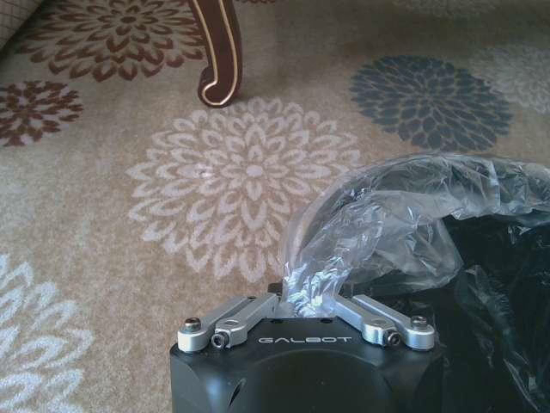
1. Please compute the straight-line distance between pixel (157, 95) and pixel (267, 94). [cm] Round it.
25 cm
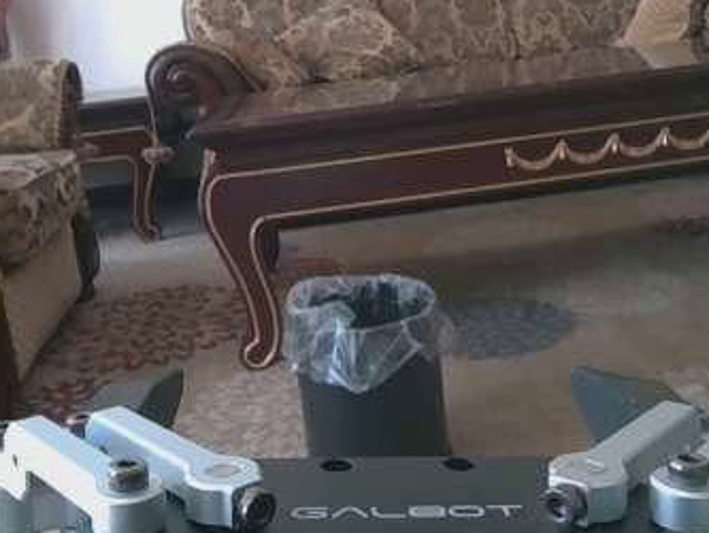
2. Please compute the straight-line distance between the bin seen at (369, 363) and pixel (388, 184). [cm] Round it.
62 cm
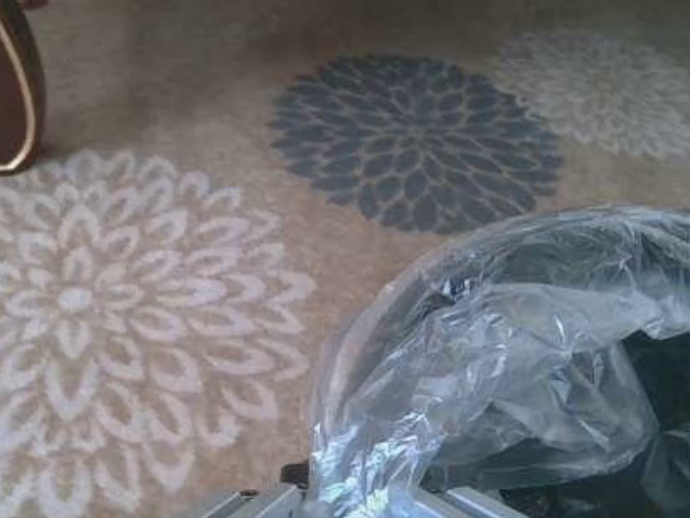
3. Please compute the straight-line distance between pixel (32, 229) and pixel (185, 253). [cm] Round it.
16 cm
